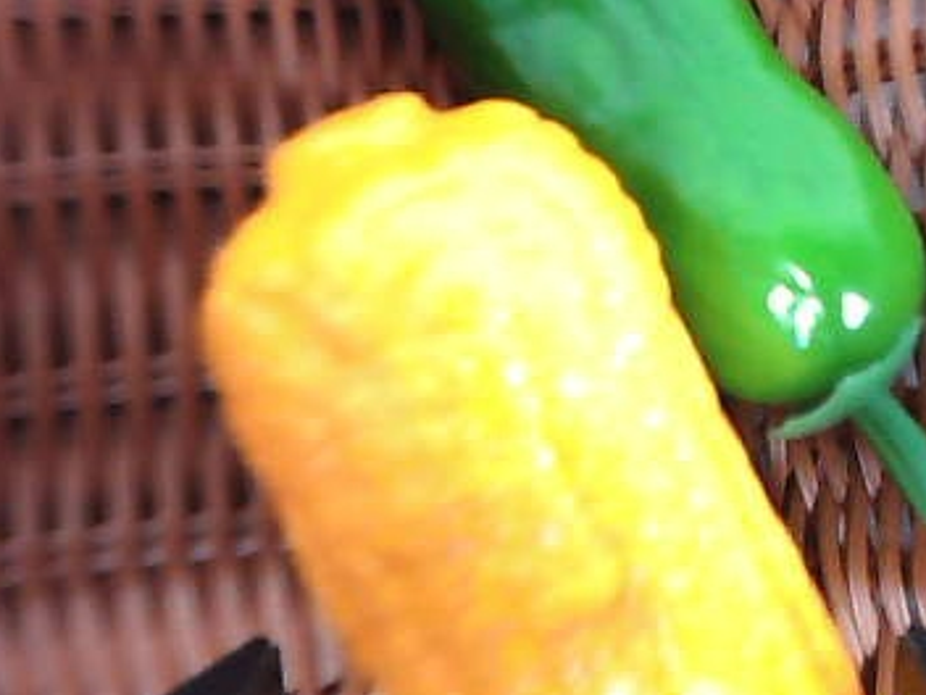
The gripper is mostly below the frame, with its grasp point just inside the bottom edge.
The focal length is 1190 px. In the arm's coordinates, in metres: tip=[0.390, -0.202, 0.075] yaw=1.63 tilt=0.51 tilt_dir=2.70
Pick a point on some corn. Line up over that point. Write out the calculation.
Corn: pixel (551, 614)
Going straight down, the gripper lands at: (602, 665)
Gap right in the picture: about -0.009 m
Gap up in the picture: about 0.007 m
Picture right, in the arm's axes = (cos(yaw), sin(yaw)) = (cos(1.63), sin(1.63)) = (-0.059, 0.998)
Picture up, in the arm's axes = (-sin(yaw), cos(yaw)) = (-0.998, -0.059)
Move = gap right * picture right + gap up * picture up = -0.009 * (-0.059, 0.998) + 0.007 * (-0.998, -0.059) = (-0.006, -0.009) m
Goal = tip + move = (0.390, -0.202) + (-0.006, -0.009) = (0.384, -0.211) m
Distance to move = sqrt((-0.006)^2 + (-0.009)^2) = 0.011 m
Lined up already (within 0.02 m)? 0.011 < 0.02, so yes
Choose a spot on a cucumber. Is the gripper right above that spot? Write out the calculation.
Cucumber: pixel (627, 35)
Going straight down, the gripper lands at: (602, 665)
Gap right in the picture: about 0.005 m
Gap up in the picture: about 0.069 m
Picture right, in the arm's axes = (cos(yaw), sin(yaw)) = (cos(1.63), sin(1.63)) = (-0.059, 0.998)
Picture up, in the arm's axes = (-sin(yaw), cos(yaw)) = (-0.998, -0.059)
Move = gap right * picture right + gap up * picture up = 0.005 * (-0.059, 0.998) + 0.069 * (-0.998, -0.059) = (-0.069, 0.001) m
Goal = tip + move = (0.390, -0.202) + (-0.069, 0.001) = (0.321, -0.201) m
Distance to move = sqrt((-0.069)^2 + 0.001^2) = 0.069 m
Lined up (within 0.02 m)? 0.069 >= 0.02, so no
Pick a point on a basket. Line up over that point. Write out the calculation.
Basket: pixel (74, 269)
Going straight down, the gripper lands at: (602, 665)
Gap right in the picture: about -0.057 m
Gap up in the picture: about 0.045 m
Picture right, in the arm's axes = (cos(yaw), sin(yaw)) = (cos(1.63), sin(1.63)) = (-0.059, 0.998)
Picture up, in the arm's axes = (-sin(yaw), cos(yaw)) = (-0.998, -0.059)
Move = gap right * picture right + gap up * picture up = -0.057 * (-0.059, 0.998) + 0.045 * (-0.998, -0.059) = (-0.042, -0.060) m
Goal = tip + move = (0.390, -0.202) + (-0.042, -0.060) = (0.348, -0.262) m
Distance to move = sqrt((-0.042)^2 + (-0.060)^2) = 0.073 m
Lined up already (within 0.02 m)? 0.073 >= 0.02, so no
